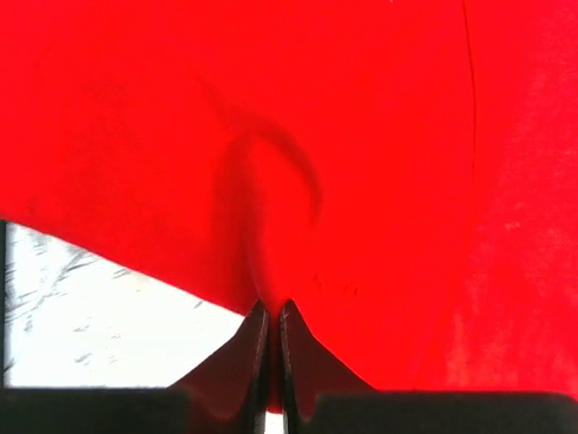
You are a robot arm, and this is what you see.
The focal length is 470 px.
- closer to camera (point (x=420, y=106) vs point (x=531, y=383)): point (x=420, y=106)
- distance from camera to point (x=429, y=273): 0.174 m
- distance camera to point (x=296, y=206): 0.157 m
- farther target (point (x=98, y=112), point (x=428, y=205)): point (x=428, y=205)
- estimated depth of point (x=492, y=255): 0.178 m
